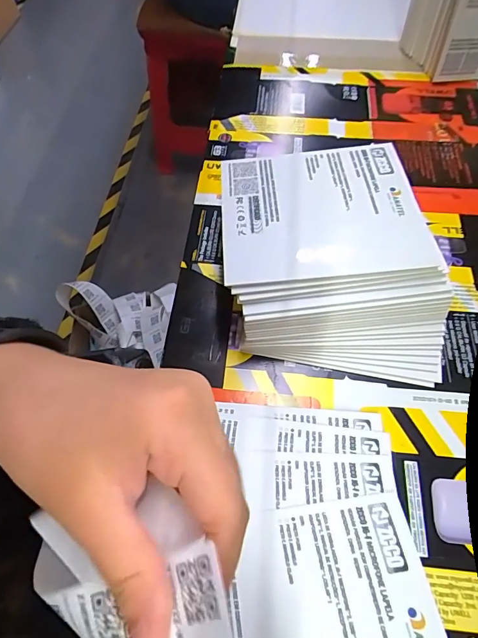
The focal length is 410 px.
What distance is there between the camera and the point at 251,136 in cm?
37.2

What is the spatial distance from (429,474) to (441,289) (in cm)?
10.4

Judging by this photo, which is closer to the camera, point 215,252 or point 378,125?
point 215,252

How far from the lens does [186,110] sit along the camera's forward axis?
4.843ft

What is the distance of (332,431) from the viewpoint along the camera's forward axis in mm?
228

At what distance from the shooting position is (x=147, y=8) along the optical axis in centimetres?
119.3

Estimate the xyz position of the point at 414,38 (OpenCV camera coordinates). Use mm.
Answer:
(180, -288, 421)

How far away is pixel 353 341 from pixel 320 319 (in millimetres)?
26

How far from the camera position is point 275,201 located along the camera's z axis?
0.266 m

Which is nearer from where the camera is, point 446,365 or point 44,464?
point 44,464

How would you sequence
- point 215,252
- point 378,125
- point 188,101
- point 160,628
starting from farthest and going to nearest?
1. point 188,101
2. point 378,125
3. point 215,252
4. point 160,628

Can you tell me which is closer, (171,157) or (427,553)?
(427,553)

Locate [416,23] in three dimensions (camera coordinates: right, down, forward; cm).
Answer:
(17.9, -29.8, 41.4)

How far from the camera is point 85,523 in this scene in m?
0.122

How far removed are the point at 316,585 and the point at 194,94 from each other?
1514 mm

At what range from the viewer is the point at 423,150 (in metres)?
0.357

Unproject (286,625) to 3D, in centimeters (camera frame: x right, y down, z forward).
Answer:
(2.0, 13.1, 17.3)

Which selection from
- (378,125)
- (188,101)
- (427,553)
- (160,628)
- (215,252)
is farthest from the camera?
(188,101)

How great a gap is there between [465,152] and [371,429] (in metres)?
0.269

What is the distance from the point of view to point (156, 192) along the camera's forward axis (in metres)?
1.576

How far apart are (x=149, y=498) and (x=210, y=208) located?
0.241m

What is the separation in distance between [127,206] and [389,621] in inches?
63.81

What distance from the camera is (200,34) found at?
1215 millimetres
